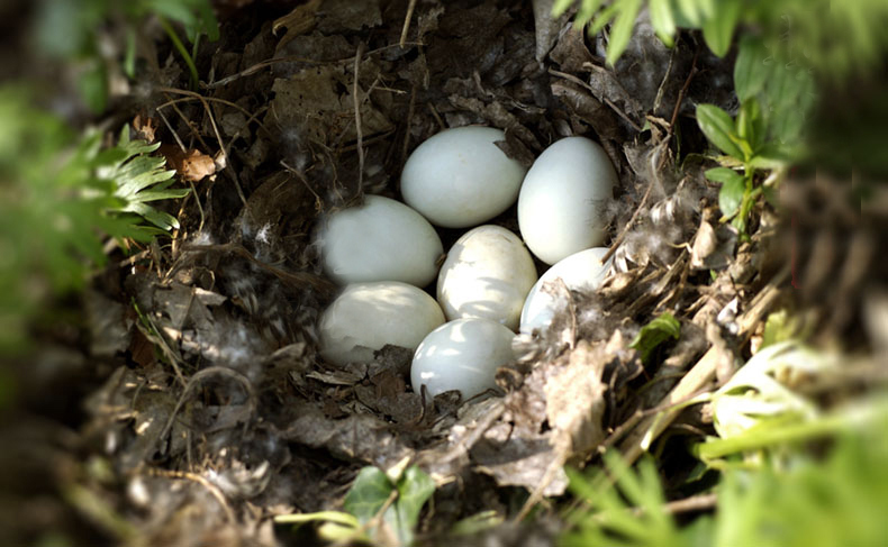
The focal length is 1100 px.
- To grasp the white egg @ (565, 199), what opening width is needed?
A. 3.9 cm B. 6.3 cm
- A
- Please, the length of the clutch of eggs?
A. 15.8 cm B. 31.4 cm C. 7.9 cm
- A
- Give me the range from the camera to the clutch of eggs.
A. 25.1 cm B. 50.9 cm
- B
